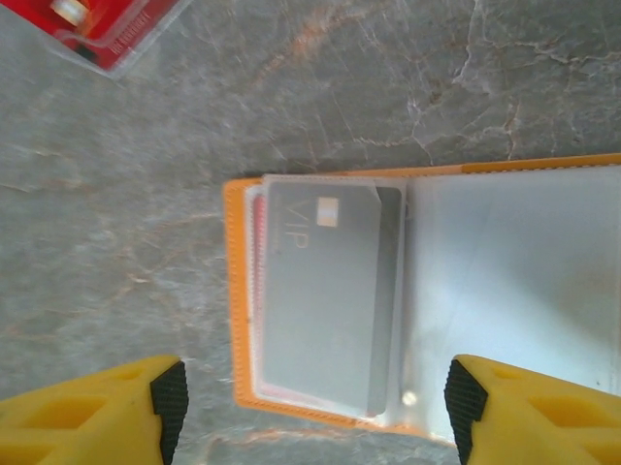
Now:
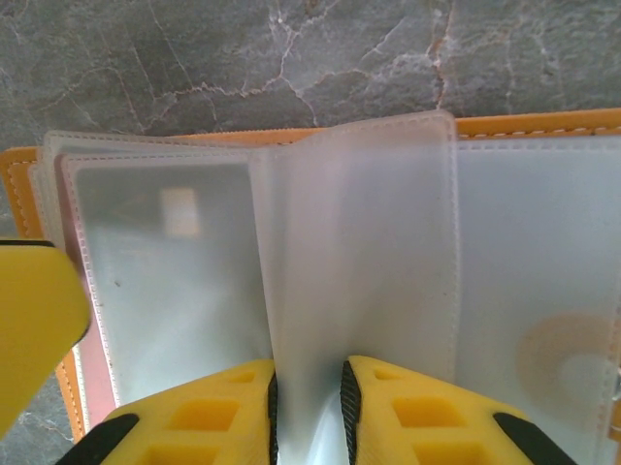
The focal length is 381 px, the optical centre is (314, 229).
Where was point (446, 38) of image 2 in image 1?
[515, 119]
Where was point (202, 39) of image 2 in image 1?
[364, 112]
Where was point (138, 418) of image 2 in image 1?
on the gripper
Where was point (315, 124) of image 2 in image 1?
[431, 164]
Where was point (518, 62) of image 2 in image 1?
[558, 133]
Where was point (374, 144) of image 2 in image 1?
[470, 176]
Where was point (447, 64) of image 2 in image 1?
[515, 133]
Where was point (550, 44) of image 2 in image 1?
[577, 125]
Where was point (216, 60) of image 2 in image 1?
[371, 125]
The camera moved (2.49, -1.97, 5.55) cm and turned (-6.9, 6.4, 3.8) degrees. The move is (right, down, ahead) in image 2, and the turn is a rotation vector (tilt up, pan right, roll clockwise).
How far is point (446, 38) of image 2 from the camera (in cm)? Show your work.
In image 1: (515, 119)
Lens distortion: small
With the camera's turn undone = (515, 119) rotated by (6.9, -6.4, -3.8) degrees = (462, 62)
Parallax in y = 62 − 38 = 24 px
Pixels from centre = 62 − 229 = -167 px
Depth = (focal length × move down − pixels from centre × move ahead) ÷ parallax = (381 × (-1.97) − (-167) × 5.55) ÷ 24 = (-750.57 − (-926.85)) ÷ 24 = 176.28 ÷ 24 = 7.3 cm
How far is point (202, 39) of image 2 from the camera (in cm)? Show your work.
In image 1: (364, 112)
Lens distortion: small
With the camera's turn undone = (364, 112) rotated by (6.9, -6.4, -3.8) degrees = (313, 59)
Parallax in x = 313 − 202 = 111 px
Pixels from centre = 313 − 314 = -1 px
Depth = (focal length × move right − pixels from centre × move ahead) ÷ parallax = (381 × 2.49 − (-1) × 5.55) ÷ 111 = (948.69 − (-5.55)) ÷ 111 = 954.24 ÷ 111 = 8.6 cm
